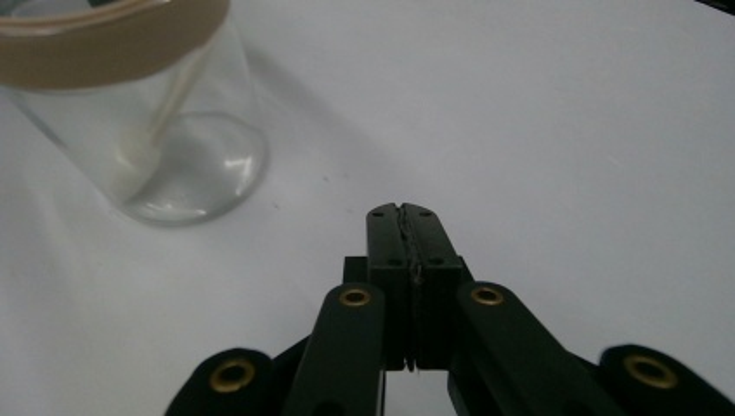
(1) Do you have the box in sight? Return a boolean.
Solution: False
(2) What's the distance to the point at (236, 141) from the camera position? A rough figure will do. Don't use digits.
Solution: One hundred ninety-seven millimetres
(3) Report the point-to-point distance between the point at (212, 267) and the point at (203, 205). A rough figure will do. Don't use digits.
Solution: Thirty-three millimetres
